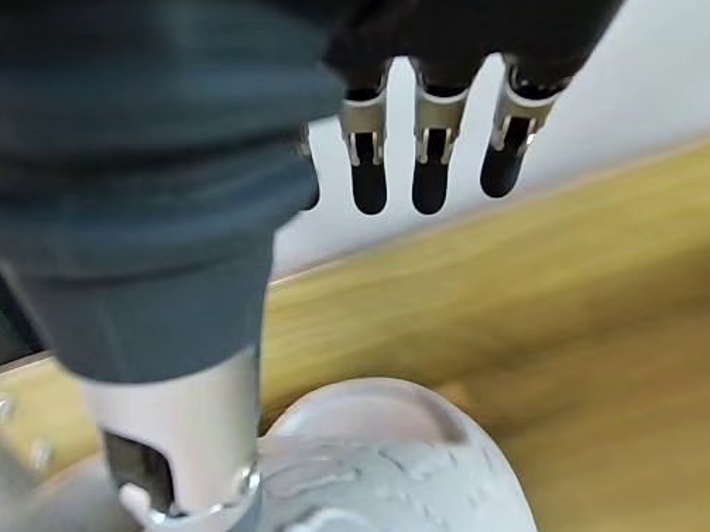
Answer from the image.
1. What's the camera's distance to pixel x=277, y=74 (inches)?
It's about 1.7 inches away.
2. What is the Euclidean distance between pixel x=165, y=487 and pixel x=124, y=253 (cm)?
Approximately 4.4 centimeters.
